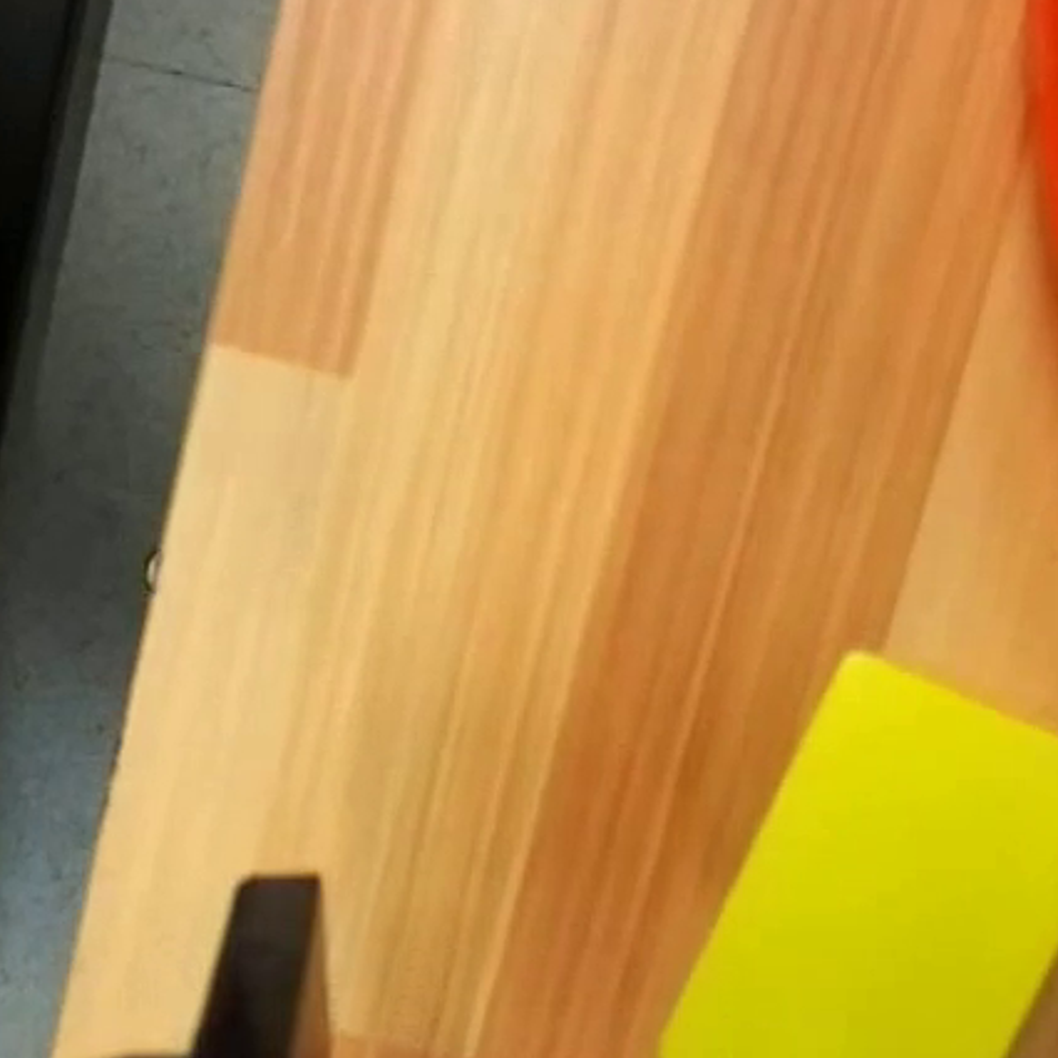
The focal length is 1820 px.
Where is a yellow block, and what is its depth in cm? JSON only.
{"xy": [944, 820], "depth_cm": 15.6}
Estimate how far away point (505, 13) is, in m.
0.185
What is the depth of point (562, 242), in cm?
18.8
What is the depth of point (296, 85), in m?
0.187
